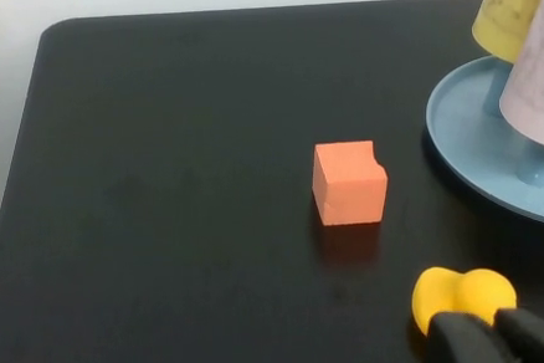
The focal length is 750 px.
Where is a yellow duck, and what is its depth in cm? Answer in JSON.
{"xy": [481, 291], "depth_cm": 39.5}
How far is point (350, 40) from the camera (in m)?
0.667
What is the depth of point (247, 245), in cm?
47.5
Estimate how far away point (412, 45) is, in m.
0.656
